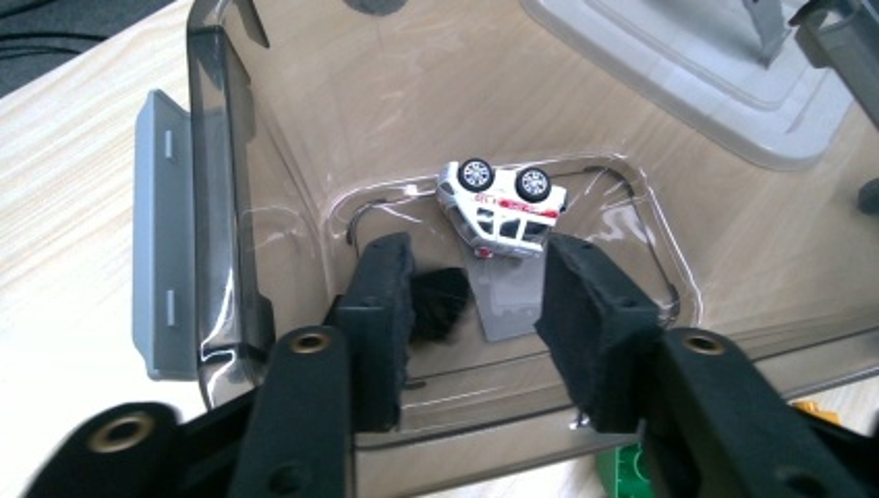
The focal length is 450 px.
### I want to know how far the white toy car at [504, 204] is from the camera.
About 21.5 cm from the camera.

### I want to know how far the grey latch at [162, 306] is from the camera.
About 11.7 cm from the camera.

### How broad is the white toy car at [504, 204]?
Just about 4.2 cm.

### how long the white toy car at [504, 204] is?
I'd guess 6.0 cm.

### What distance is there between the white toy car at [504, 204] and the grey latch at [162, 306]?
approx 14.7 cm

